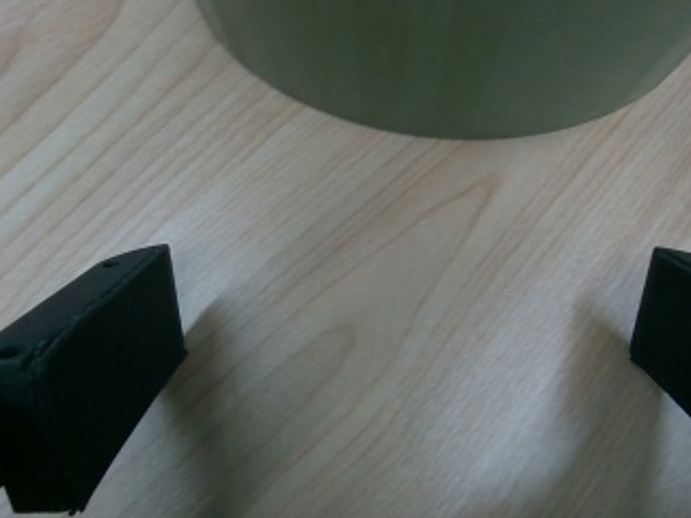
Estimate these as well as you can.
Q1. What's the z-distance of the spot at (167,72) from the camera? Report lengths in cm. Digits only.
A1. 13.0

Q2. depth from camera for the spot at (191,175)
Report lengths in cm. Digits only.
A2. 11.6

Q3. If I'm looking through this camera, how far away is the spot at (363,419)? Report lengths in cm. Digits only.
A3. 9.1

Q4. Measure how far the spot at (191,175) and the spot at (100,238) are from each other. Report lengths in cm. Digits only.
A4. 2.5

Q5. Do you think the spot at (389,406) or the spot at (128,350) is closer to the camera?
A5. spot at (128,350)

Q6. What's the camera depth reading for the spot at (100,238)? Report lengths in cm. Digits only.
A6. 11.0

